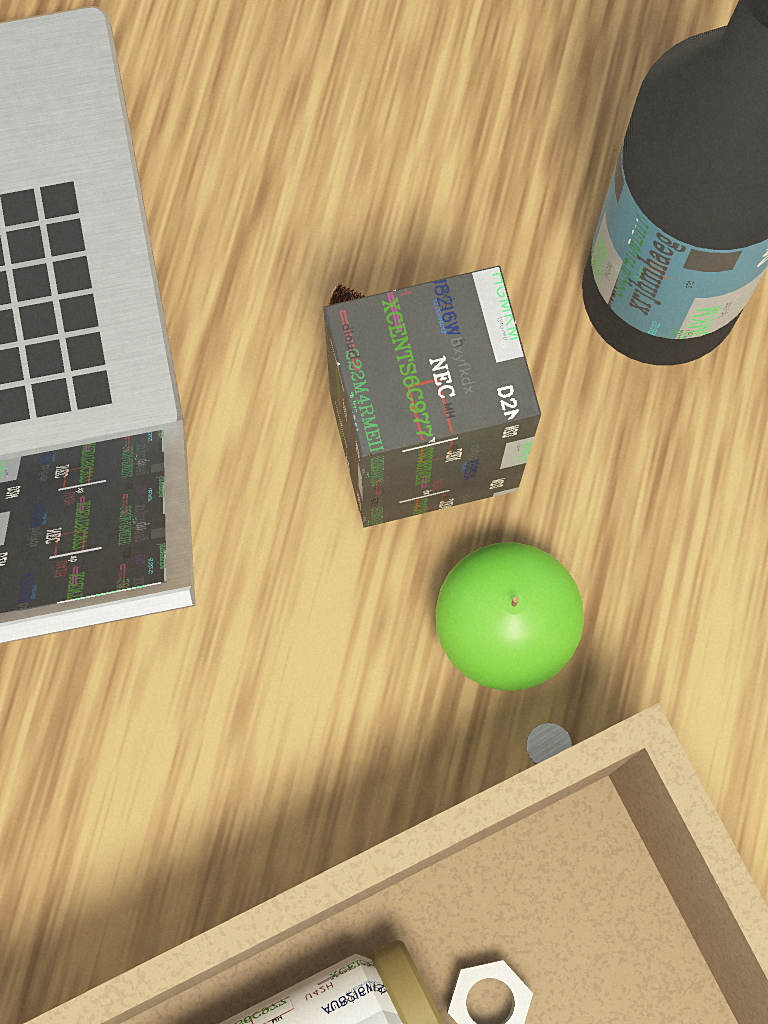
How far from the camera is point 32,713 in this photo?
85.2 cm

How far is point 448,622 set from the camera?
81.6 cm

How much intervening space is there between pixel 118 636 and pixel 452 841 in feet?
0.698

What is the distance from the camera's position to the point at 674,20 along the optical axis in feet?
3.054

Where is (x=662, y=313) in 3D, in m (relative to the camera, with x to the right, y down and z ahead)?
(0.121, -0.086, 0.823)

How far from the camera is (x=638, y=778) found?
77.5 centimetres

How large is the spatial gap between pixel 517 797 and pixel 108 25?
17.10 inches

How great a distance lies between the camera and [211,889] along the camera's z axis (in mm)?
835

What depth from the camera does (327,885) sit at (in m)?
0.718

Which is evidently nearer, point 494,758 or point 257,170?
point 494,758

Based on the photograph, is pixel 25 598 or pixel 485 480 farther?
pixel 485 480

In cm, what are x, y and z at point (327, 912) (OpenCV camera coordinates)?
(-2.3, 16.0, 75.8)

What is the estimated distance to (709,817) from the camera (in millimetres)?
724

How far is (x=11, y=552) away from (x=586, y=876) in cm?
28.9

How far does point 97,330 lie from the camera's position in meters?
0.881

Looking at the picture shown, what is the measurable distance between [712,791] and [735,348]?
208 millimetres

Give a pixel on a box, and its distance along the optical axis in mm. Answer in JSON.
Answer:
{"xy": [431, 395], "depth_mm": 753}

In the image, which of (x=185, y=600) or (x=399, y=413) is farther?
(x=399, y=413)
